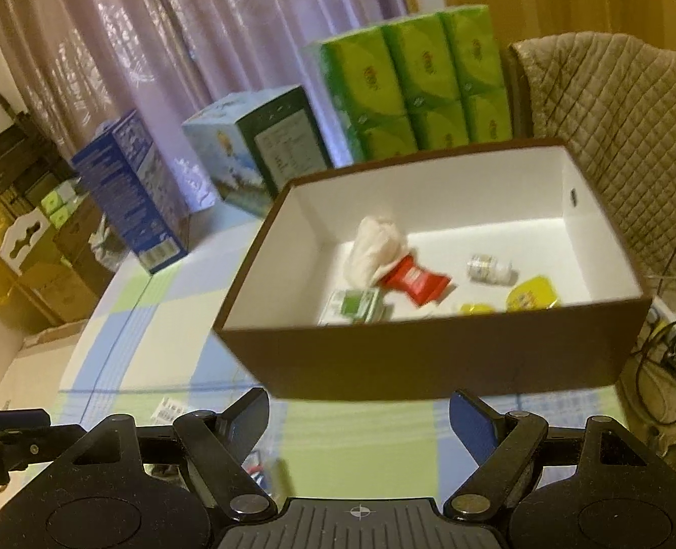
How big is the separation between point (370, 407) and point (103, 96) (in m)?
1.80

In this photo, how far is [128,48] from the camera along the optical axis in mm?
1223

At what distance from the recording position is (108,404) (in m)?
0.46

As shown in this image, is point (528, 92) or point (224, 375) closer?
point (224, 375)

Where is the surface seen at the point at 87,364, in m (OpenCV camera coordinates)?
(-0.446, 0.147, 0.548)

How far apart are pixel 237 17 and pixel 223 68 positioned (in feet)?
0.74

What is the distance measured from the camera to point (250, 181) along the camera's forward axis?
0.59 metres

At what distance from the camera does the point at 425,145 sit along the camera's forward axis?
511mm

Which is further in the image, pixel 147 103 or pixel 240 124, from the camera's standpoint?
pixel 147 103

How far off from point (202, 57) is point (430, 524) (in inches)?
63.86

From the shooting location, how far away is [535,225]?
0.43m

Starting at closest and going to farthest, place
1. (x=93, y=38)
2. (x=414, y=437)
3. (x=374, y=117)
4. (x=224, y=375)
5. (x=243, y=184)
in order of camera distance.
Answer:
(x=414, y=437)
(x=224, y=375)
(x=374, y=117)
(x=243, y=184)
(x=93, y=38)

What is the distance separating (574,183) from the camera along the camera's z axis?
340mm

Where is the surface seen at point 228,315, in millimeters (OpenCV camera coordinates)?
(-98, 35, 326)

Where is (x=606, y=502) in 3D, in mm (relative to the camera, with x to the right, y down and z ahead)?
(47, 39, 45)

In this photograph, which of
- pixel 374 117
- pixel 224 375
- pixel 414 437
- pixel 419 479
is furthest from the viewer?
pixel 374 117

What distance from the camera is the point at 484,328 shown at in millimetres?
233

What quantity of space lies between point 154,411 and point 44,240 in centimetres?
121.8

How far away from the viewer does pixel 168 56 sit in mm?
1256

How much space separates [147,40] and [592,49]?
1552mm

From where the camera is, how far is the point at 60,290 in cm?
113.9

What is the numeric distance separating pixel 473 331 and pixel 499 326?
0.70 inches
